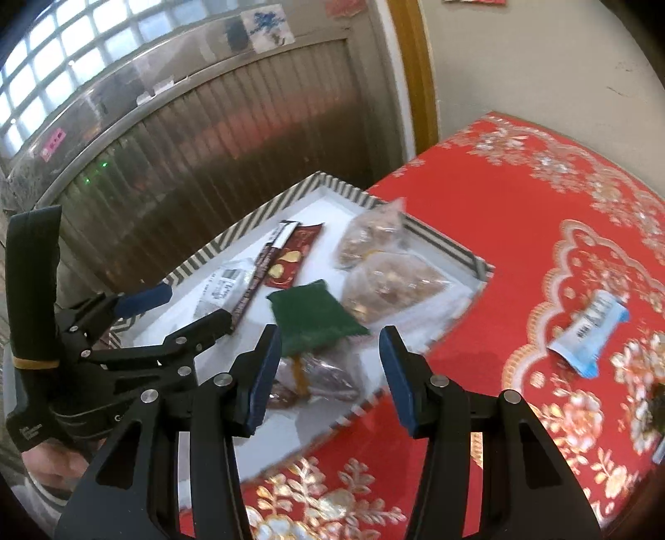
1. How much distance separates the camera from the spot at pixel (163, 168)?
0.296 m
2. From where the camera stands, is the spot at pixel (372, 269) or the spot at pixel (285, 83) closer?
The spot at pixel (372, 269)
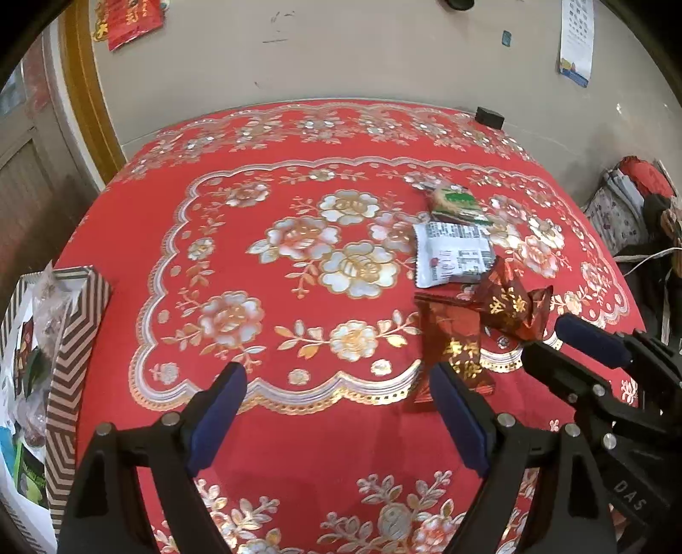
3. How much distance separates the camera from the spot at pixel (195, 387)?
0.146 m
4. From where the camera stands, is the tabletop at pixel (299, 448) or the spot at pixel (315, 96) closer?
The tabletop at pixel (299, 448)
